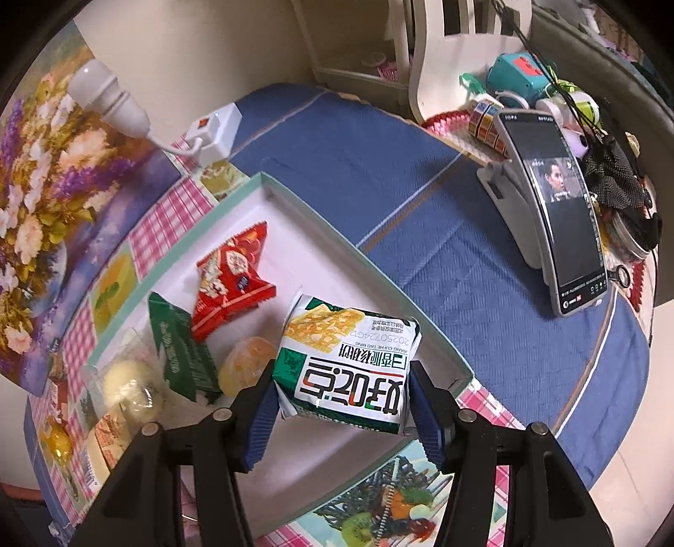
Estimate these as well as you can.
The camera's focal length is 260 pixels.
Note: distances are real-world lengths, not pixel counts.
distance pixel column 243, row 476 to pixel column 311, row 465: 2.2 inches.
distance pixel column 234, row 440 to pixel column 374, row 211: 7.6 inches.
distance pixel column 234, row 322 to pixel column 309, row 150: 7.8 inches.
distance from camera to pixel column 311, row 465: 5.8 inches.
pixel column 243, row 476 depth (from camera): 5.8 inches.
